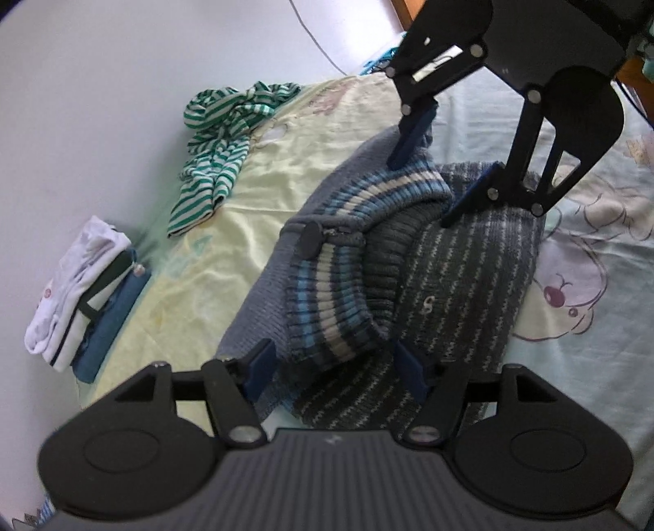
How far does the camera sit from point 204,165?
A) 47.8cm B) 198.9cm C) 23.4cm D) 97.5cm
=> A)
Say whether point 508,398 sits closer to the lens than point 469,30 does.
A) No B) Yes
=> B)
Okay, point 270,55 versus point 477,328: which one's closer to the camera?
A) point 270,55 B) point 477,328
=> B)
